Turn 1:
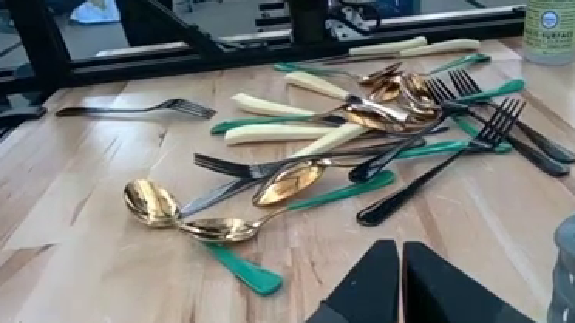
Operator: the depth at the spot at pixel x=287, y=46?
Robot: ~0.720 metres
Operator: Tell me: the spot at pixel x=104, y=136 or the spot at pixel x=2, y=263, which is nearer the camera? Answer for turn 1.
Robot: the spot at pixel x=2, y=263
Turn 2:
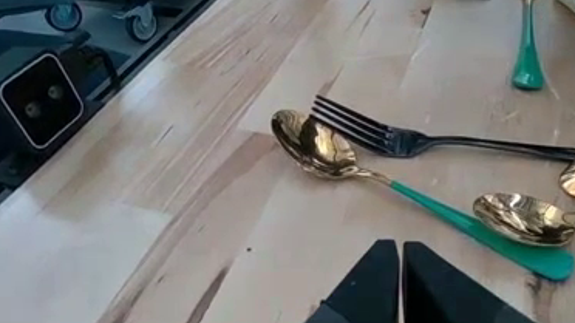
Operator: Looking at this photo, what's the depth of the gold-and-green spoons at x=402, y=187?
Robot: ~0.257 metres
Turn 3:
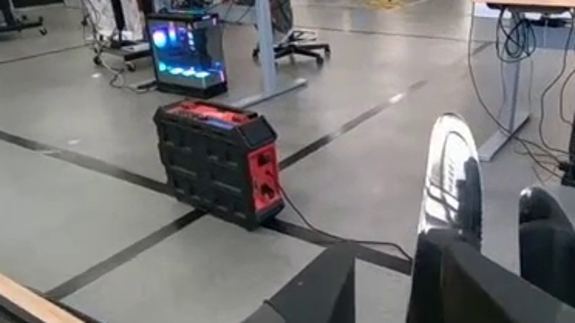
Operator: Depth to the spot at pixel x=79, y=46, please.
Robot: ~5.086 metres
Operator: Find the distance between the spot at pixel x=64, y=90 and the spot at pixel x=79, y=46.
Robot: ~1.476 metres
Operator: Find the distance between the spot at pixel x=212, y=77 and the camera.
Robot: ~3.434 metres
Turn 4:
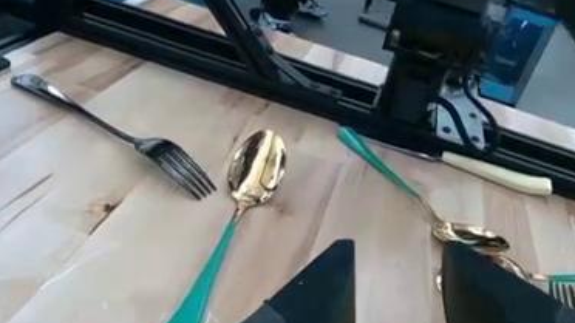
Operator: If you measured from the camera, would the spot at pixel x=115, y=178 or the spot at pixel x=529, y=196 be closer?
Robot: the spot at pixel x=115, y=178
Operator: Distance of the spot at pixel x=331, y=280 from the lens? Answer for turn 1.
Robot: ~0.313 metres
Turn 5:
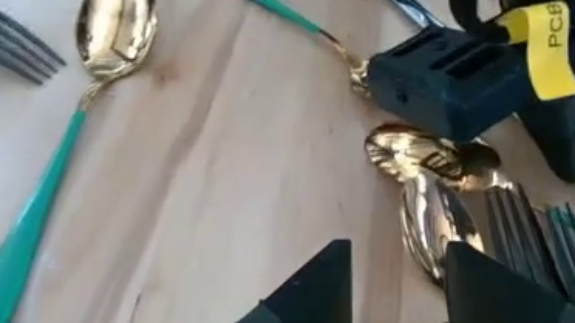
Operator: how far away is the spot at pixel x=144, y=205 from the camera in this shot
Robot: ~0.231 metres
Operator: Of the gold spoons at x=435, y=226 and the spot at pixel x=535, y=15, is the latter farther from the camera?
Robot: nope
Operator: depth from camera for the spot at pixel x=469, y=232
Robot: ~0.199 metres
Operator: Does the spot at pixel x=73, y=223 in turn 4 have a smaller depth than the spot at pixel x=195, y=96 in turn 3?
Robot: yep
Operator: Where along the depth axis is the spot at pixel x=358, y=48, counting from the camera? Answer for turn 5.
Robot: ~0.291 metres
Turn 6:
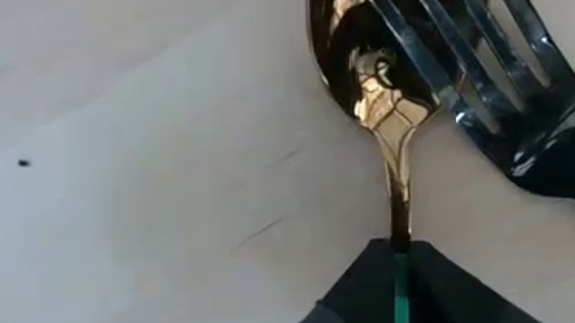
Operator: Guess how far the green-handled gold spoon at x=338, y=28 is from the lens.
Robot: ~0.098 metres
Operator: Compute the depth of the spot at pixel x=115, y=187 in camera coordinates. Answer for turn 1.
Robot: ~0.465 metres
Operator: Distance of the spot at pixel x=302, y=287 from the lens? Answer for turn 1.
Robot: ~0.313 metres
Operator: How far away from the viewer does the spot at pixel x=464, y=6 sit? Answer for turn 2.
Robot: ~0.403 metres
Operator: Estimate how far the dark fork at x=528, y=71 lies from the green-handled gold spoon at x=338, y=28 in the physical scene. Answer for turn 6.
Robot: ~0.039 metres
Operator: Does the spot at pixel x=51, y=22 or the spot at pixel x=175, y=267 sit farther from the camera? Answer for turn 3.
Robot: the spot at pixel x=51, y=22
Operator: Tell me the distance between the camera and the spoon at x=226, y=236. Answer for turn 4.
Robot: ~0.345 metres
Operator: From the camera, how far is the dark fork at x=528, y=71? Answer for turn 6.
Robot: ~0.096 metres
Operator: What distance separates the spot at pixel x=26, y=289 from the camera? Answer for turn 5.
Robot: ~0.208 metres
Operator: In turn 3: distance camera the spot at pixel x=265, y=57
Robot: ~3.240 metres
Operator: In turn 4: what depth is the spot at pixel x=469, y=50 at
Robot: ~0.425 metres
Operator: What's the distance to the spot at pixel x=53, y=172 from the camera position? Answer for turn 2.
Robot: ~0.308 metres
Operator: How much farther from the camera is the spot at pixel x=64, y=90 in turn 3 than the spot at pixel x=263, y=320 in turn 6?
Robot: 3.673 metres
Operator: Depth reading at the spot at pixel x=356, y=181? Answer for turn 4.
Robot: ~0.427 metres
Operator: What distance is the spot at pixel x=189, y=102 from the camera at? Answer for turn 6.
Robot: ~0.106 metres
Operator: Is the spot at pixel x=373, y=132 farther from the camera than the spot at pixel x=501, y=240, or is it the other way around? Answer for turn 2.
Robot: the spot at pixel x=373, y=132
